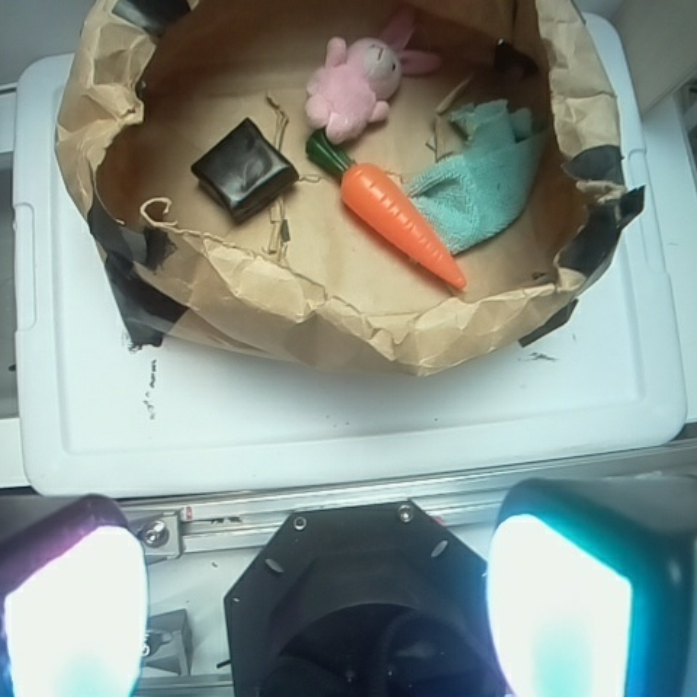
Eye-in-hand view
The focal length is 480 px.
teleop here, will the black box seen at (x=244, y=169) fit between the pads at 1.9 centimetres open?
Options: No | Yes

No

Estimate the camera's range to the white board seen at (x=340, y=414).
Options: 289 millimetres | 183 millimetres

289 millimetres

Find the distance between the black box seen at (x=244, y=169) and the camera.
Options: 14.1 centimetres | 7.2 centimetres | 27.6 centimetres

27.6 centimetres

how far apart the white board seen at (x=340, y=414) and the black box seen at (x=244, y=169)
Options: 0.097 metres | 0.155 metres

0.155 metres

